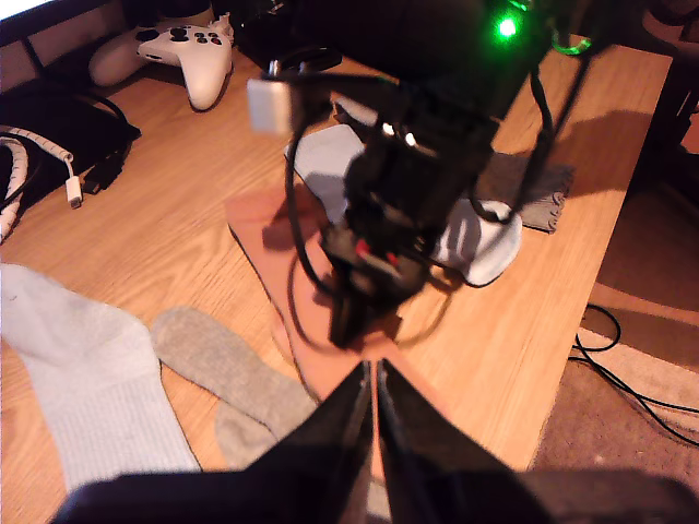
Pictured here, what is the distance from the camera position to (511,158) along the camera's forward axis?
1.512 ft

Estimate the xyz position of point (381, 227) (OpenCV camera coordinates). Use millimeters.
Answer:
(12, -20, 246)

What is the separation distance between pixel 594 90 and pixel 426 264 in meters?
0.43

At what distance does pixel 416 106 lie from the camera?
0.766ft

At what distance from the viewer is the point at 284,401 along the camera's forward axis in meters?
0.31

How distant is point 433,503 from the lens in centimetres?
6.8

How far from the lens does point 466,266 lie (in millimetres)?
369

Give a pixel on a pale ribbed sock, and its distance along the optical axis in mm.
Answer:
(89,382), 310 mm

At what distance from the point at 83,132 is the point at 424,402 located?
49.6 centimetres

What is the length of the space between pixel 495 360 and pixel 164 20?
0.52 metres

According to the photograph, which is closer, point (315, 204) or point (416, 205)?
point (416, 205)

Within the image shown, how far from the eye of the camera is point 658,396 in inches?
43.91

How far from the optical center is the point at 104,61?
1.736 ft

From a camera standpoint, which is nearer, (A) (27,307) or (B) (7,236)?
(A) (27,307)

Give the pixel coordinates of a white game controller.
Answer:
[180,49]

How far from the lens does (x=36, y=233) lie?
40.6cm

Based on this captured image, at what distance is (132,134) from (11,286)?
21.9 centimetres

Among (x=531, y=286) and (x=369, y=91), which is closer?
(x=369, y=91)

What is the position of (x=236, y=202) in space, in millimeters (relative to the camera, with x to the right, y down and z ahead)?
(-105, -57, 430)
